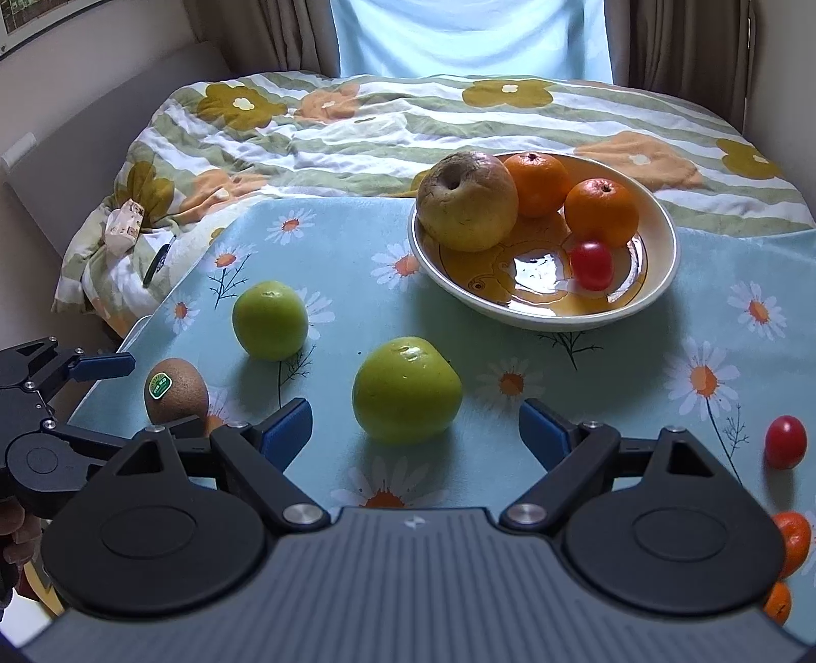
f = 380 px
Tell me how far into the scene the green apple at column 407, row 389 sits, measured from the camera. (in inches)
6.9 inches
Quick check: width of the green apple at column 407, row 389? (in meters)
0.055 meters
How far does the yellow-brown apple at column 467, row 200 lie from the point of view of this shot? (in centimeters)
23.1 centimeters
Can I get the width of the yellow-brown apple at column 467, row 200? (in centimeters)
6.9 centimeters
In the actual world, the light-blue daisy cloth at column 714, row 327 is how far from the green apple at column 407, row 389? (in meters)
0.220 meters
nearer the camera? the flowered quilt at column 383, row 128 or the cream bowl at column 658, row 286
the cream bowl
